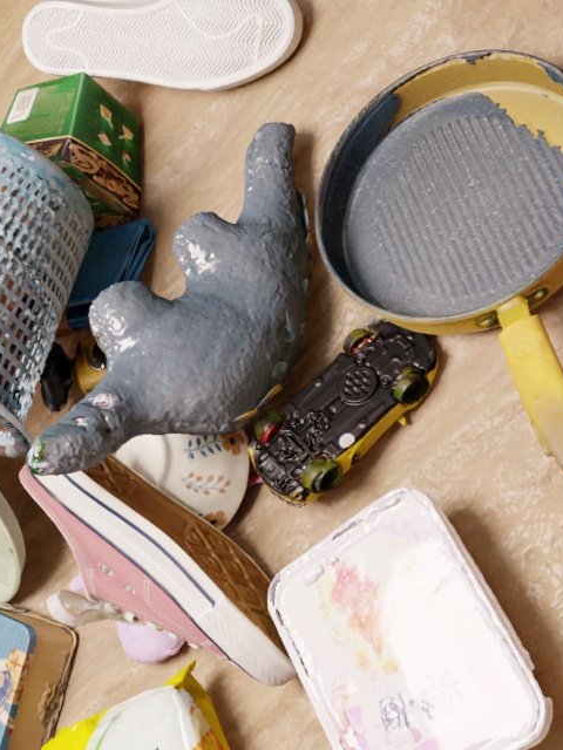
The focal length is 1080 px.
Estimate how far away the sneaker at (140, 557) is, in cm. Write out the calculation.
Edges: (20, 482), (295, 670)
Real size across the view ~ 23.2 cm
Size in pixels = sqrt((295 - 20)**2 + (670 - 482)**2) = 333 px
Depth = focal length * real size / size in pixels = 1080 * 23.2 / 333 = 75.2 cm
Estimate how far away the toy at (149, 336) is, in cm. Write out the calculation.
Edges: (299, 191), (31, 472)
Real size across the view ~ 27.5 cm
Size in pixels = sqrt((299 - 31)**2 + (472 - 191)**2) = 388 px
Depth = focal length * real size / size in pixels = 1080 * 27.5 / 388 = 76.5 cm
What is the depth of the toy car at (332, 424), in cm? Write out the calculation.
Edges: (265, 486), (428, 335)
Real size across the view ~ 15.5 cm
Size in pixels = sqrt((428 - 265)**2 + (486 - 335)**2) = 222 px
Depth = focal length * real size / size in pixels = 1080 * 15.5 / 222 = 75.4 cm
